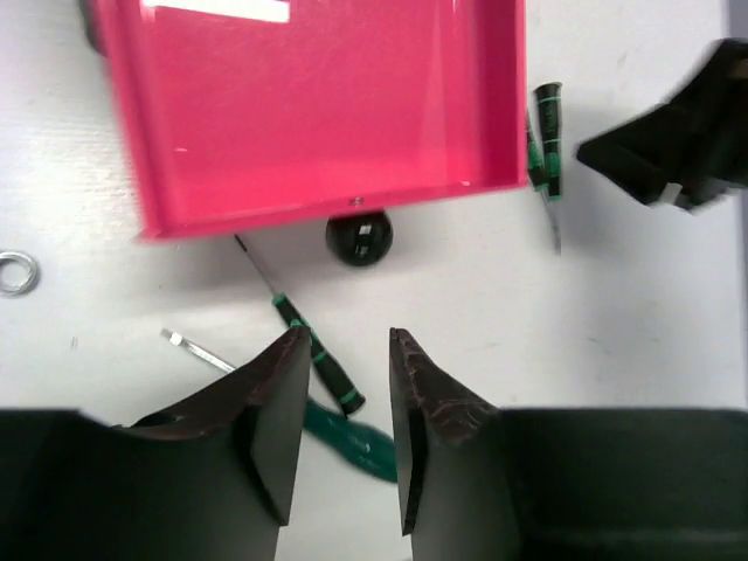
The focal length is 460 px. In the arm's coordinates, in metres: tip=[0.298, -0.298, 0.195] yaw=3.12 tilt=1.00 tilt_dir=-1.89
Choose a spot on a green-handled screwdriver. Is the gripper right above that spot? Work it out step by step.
Green-handled screwdriver: at (331, 373)
Where the gripper would land: (248, 321)
Error right in the picture ≈ 0.056 m
Error up in the picture ≈ -0.036 m
Picture right, in the arm's axes = (cos(yaw), sin(yaw)) = (cos(3.12), sin(3.12)) = (-1.000, 0.022)
Picture up, in the arm's axes = (-sin(yaw), cos(yaw)) = (-0.022, -1.000)
Move = error right × picture right + error up × picture up = 0.056 × (-1.000, 0.022) + (-0.036) × (-0.022, -1.000) = (-0.055, 0.037) m
New position = tip + move = (0.298, -0.298) + (-0.055, 0.037) = (0.243, -0.261) m
Distance to move = √((-0.055)² + 0.037²) = 0.066 m
Lined up (within 0.02 m)? 0.066 ≥ 0.02, so no
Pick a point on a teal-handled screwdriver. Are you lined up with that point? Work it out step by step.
Teal-handled screwdriver: at (365, 447)
Where the gripper would land: (248, 321)
Error right in the picture ≈ 0.078 m
Error up in the picture ≈ -0.086 m
Picture right, in the arm's axes = (cos(yaw), sin(yaw)) = (cos(3.12), sin(3.12)) = (-1.000, 0.022)
Picture up, in the arm's axes = (-sin(yaw), cos(yaw)) = (-0.022, -1.000)
Move = error right × picture right + error up × picture up = 0.078 × (-1.000, 0.022) + (-0.086) × (-0.022, -1.000) = (-0.076, 0.088) m
New position = tip + move = (0.298, -0.298) + (-0.076, 0.088) = (0.222, -0.210) m
Distance to move = √((-0.076)² + 0.088²) = 0.116 m
Lined up (within 0.02 m)? 0.116 ≥ 0.02, so no
